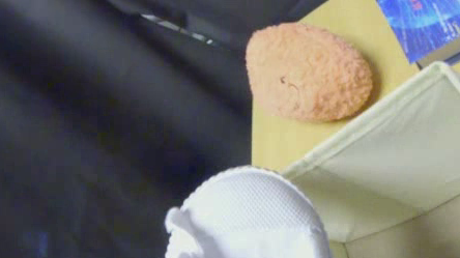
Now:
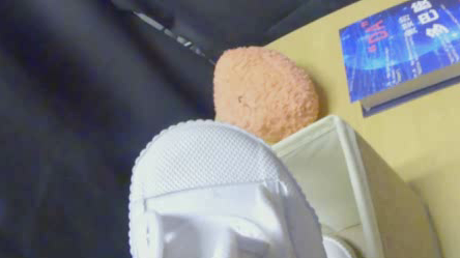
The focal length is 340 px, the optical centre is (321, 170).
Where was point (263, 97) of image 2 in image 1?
[310, 73]
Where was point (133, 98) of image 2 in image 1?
[159, 102]
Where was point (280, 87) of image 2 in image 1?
[326, 59]
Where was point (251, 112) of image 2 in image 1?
[298, 91]
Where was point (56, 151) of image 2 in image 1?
[87, 170]
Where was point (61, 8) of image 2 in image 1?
[63, 22]
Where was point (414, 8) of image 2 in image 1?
out of view
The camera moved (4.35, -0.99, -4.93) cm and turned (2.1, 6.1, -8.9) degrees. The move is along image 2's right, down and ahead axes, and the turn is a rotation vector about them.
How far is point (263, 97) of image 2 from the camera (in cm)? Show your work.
In image 1: (310, 73)
Lens distortion: too large to triangulate
Depth ≈ 44.8 cm
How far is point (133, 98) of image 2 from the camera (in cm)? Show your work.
In image 1: (159, 102)
Lens distortion: too large to triangulate
Depth ≈ 64.6 cm
